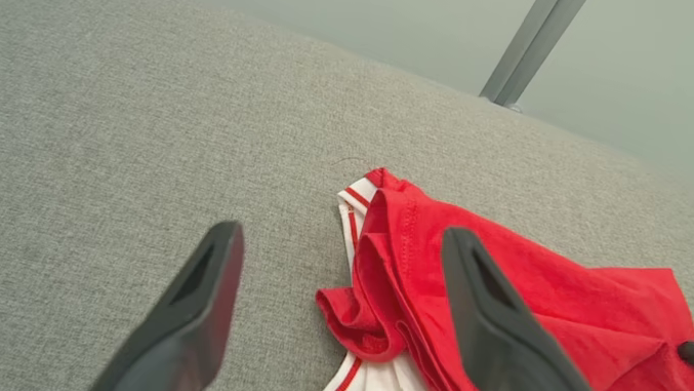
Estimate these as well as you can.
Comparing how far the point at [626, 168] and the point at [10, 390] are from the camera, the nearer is the point at [10, 390].
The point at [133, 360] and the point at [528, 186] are 14 in apart.
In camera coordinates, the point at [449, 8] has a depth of 28 in.
